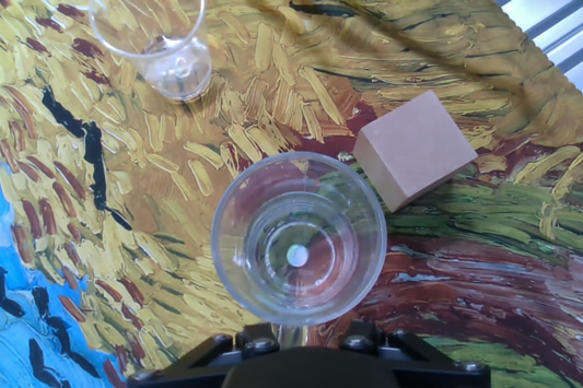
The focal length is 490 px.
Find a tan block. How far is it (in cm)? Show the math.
Location: (414, 149)
Edge pixels: (388, 113), (435, 186)
Span in pixels = sqrt((435 - 388)^2 + (186 - 113)^2) = 87 px
Actual span: about 6.0 cm
Depth = focal length * actual span / span in pixels = 490 * 6.0 / 87 = 33.8 cm
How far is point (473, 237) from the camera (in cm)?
38.7
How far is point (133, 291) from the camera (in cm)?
36.9
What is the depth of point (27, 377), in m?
0.354
